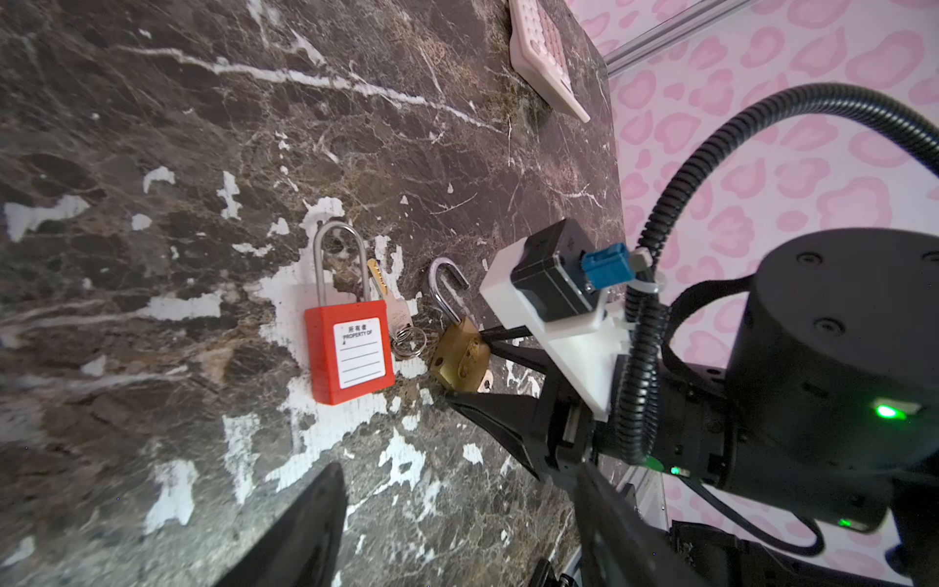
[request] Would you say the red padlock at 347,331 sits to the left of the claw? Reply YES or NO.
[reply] YES
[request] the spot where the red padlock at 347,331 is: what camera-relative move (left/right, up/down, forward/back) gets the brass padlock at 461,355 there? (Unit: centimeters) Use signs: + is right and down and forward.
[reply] -5.8, -2.4, -7.1
